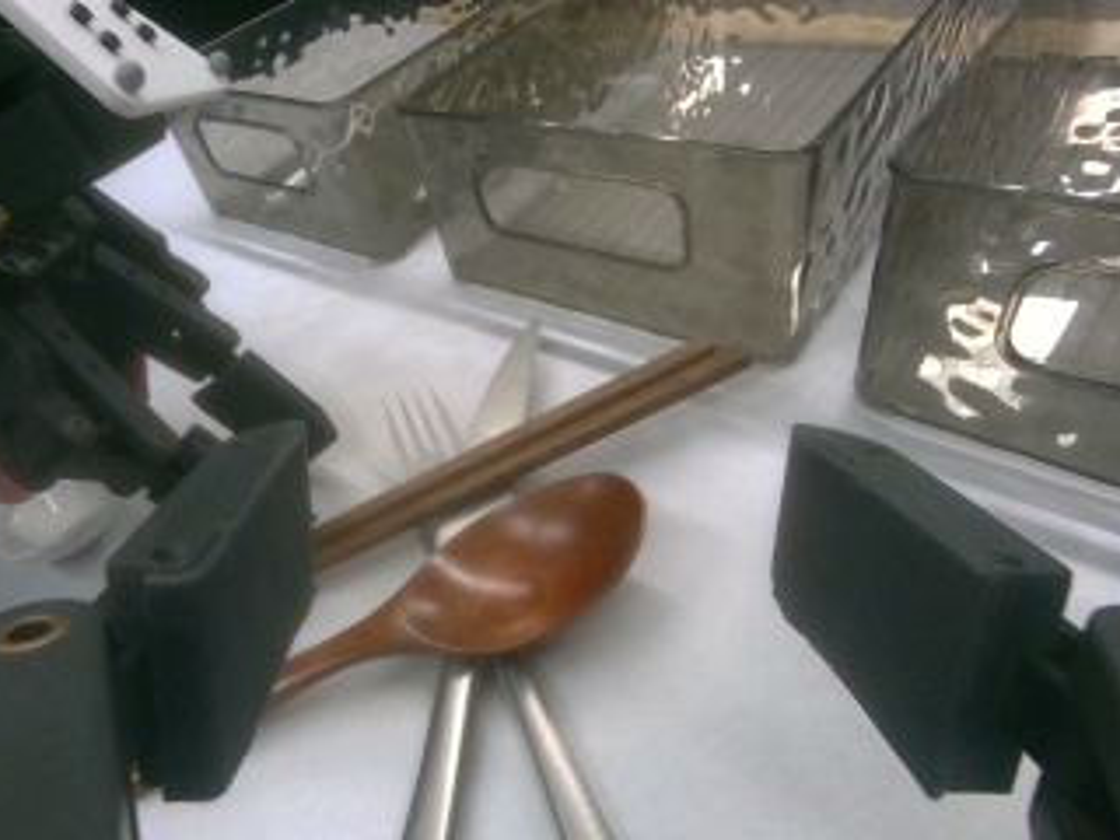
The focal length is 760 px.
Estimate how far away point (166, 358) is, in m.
0.232
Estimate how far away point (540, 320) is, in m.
0.271
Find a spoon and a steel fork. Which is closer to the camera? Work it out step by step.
Spoon: pixel (533, 561), depth ≈ 18.4 cm
Steel fork: pixel (428, 442), depth ≈ 26.3 cm
Comparison: 18.4 < 26.3
Closer: spoon
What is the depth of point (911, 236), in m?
0.184
